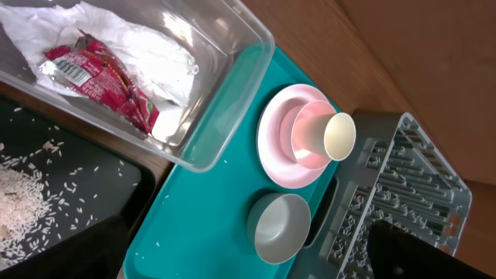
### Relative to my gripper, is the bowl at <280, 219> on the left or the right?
right

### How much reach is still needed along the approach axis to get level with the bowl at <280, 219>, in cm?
28.8

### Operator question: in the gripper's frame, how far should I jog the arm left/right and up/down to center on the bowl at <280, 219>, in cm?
right by 5.8, down by 26.9

